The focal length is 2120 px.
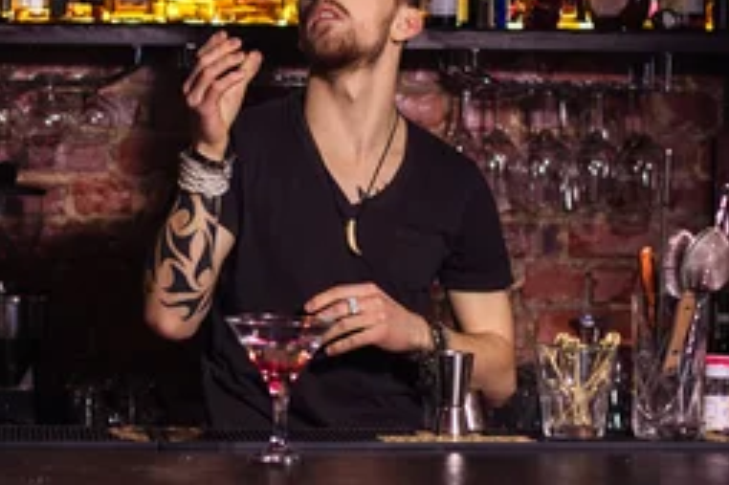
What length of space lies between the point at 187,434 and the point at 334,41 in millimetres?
1048

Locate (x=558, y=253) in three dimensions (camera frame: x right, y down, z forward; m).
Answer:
(0.40, 0.02, 4.47)

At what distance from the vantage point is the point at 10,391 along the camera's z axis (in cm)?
400

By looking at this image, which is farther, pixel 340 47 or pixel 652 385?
pixel 340 47

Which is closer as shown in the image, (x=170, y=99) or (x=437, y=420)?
(x=437, y=420)

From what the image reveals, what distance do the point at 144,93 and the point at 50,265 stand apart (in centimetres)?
40

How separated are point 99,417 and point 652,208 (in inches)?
49.5

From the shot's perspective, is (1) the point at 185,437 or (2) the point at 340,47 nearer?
(1) the point at 185,437

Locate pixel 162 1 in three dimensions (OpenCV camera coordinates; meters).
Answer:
(-0.40, -0.47, 4.15)

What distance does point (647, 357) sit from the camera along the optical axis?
2809 millimetres

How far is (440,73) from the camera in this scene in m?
4.38

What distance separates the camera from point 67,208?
4332 mm

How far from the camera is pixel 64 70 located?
4.30m

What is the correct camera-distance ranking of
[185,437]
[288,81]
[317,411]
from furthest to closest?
[288,81]
[317,411]
[185,437]

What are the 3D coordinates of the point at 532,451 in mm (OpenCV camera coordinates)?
(209, 261, 2687)

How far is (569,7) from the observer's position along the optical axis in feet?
14.0

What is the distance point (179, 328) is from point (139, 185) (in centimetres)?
100

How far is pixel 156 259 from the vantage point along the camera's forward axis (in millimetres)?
3382

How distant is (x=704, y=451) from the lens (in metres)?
2.74

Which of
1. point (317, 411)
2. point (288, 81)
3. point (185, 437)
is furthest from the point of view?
point (288, 81)

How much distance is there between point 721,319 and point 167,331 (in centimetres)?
130

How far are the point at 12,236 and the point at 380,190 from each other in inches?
36.4

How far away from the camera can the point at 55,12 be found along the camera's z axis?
410 cm
